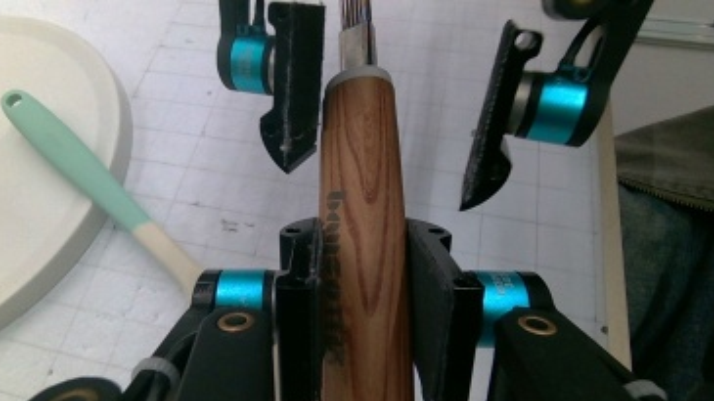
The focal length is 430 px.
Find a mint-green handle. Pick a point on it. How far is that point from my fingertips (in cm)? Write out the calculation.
Where the fingertips would meet: pixel (359, 257), depth ≈ 11.2 cm
Mint-green handle: pixel (36, 122), depth ≈ 19.9 cm
Ahead = object depth − fingertip depth = 19.9 − 11.2 = 8.7 cm
Right of the fingertips ≈ -14.4 cm
Down from the fingertips ≈ -5.9 cm
Distance = √(ahead² + right² + down²) = √(8.7² + (-14.4)² + (-5.9)²) = 17.8 cm
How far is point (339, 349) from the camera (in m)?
0.076
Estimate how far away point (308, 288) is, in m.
0.068
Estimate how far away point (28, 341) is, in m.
0.180
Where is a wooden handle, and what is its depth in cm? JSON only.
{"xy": [368, 366], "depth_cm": 7.3}
